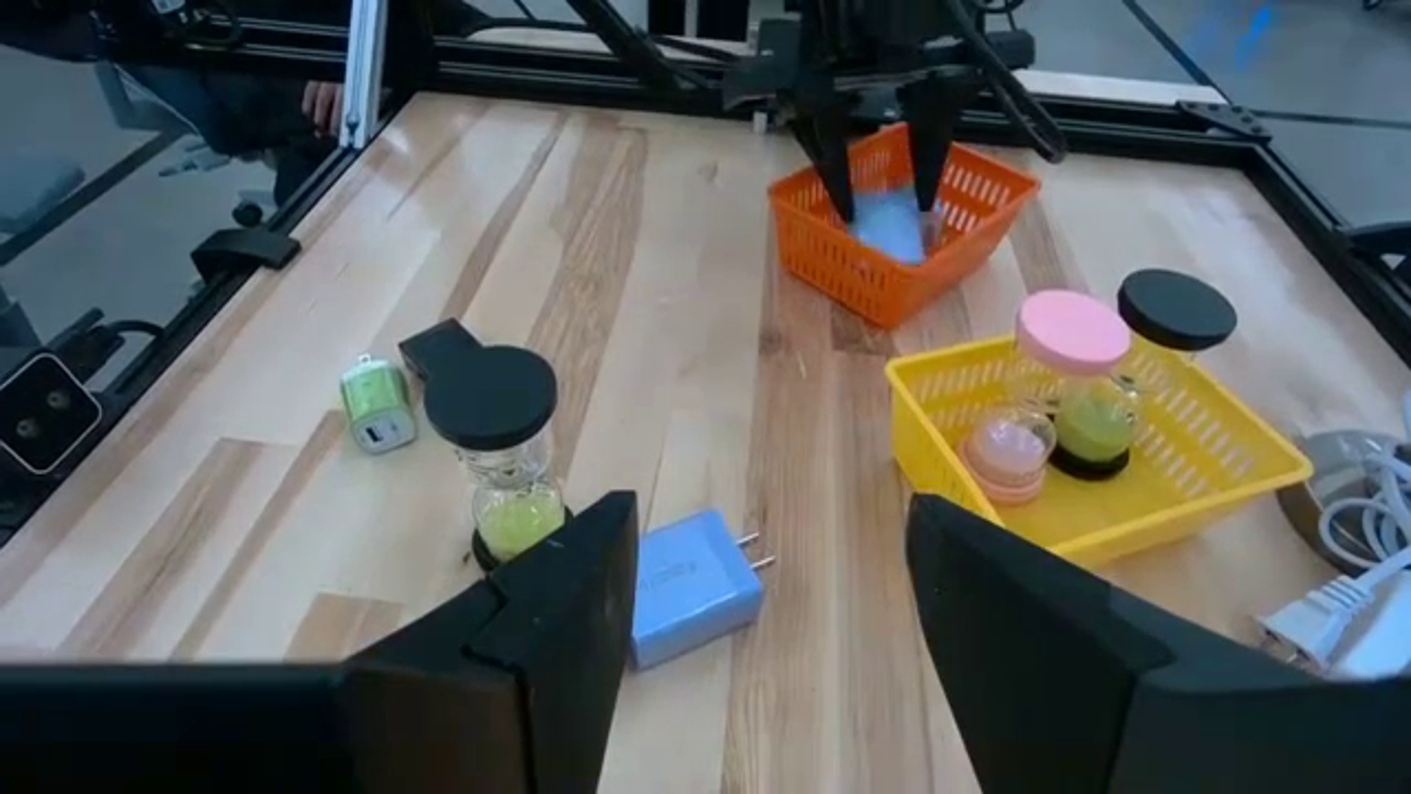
Which is further off, the adapter at <894, 221> or the yellow basket at <1202, 475>?
Answer: the adapter
Camera-wise, the black cap at <490, 395> or the green-and-white charger at <375, 402>, which is closer?
Answer: the black cap
What is the Euclidean distance between the black cap at <490, 395> and the adapter at <894, 221>? Answer in meters.
Answer: 0.315 m
